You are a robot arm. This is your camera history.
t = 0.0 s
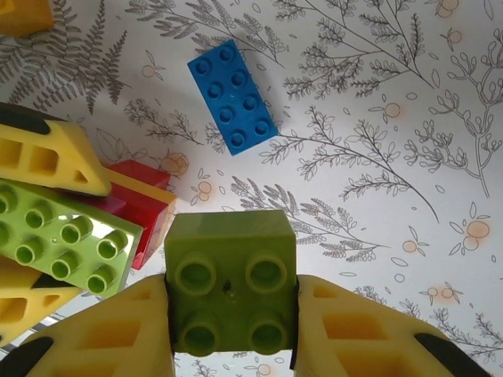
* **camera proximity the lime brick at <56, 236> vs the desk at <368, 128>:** The lime brick
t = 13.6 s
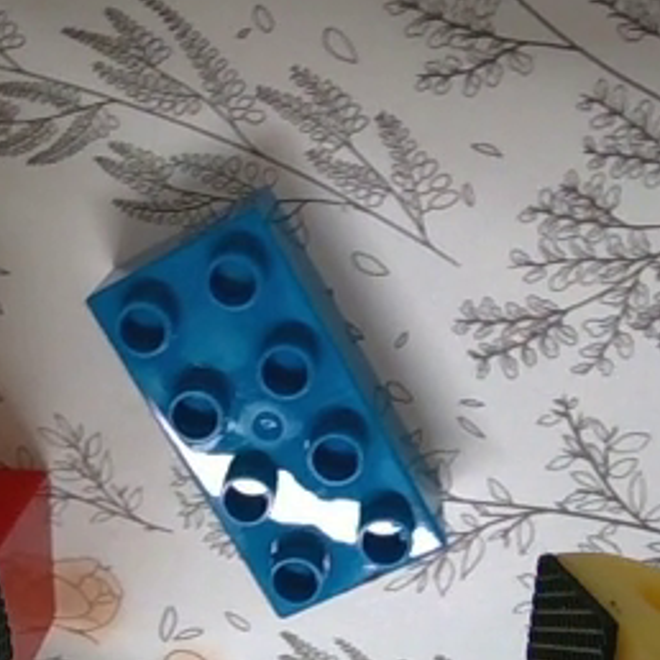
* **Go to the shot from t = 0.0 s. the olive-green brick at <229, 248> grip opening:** 31 mm
